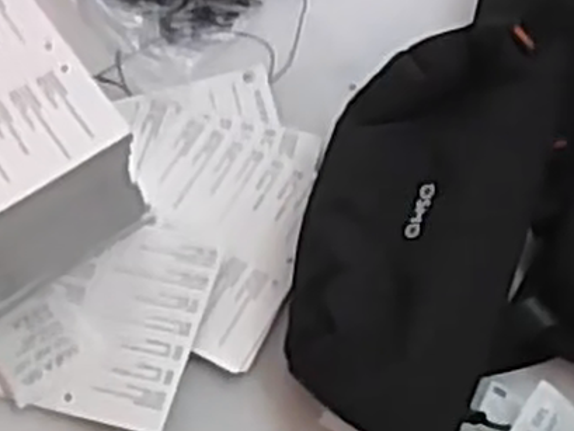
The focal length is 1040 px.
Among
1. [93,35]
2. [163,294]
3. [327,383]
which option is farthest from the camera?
[93,35]

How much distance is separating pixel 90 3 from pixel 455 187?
20.3 centimetres

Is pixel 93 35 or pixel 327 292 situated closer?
pixel 327 292

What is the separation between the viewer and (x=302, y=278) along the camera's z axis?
0.427m

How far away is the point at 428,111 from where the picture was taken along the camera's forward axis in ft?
1.504

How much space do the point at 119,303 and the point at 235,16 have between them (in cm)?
16.0

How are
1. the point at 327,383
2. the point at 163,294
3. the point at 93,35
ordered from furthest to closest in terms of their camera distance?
the point at 93,35 > the point at 163,294 > the point at 327,383

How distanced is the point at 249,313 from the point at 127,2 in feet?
0.559

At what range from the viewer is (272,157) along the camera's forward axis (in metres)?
0.491

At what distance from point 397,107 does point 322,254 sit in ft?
0.262

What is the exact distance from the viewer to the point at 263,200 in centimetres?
48.0

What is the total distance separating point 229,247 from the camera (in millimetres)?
469

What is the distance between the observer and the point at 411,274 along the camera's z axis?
17.00 inches

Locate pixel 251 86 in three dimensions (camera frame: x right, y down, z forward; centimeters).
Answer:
(-1.7, -6.3, 51.0)

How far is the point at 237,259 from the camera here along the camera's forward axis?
0.467 meters

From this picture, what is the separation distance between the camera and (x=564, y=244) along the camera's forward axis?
17.18 inches

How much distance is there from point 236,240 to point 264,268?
18 millimetres

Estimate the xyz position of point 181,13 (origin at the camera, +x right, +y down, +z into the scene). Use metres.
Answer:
(-0.052, -0.100, 0.520)

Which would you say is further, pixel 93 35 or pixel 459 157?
pixel 93 35

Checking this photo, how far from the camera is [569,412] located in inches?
16.71

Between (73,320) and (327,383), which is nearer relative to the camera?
(327,383)

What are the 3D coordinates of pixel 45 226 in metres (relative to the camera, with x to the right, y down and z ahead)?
(-0.096, 0.004, 0.424)

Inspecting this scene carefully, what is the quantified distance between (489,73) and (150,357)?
0.191m
